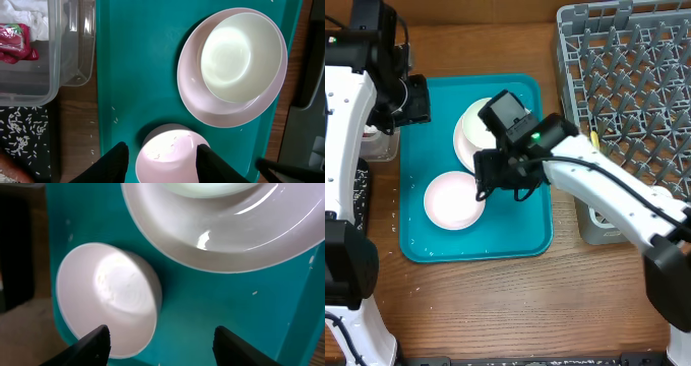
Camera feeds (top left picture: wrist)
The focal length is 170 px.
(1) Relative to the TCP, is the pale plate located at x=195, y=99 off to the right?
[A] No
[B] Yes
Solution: [B]
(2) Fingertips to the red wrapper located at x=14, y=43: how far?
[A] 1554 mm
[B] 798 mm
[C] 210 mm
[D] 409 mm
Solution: [C]
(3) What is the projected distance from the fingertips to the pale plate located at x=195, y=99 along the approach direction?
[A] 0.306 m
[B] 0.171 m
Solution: [B]
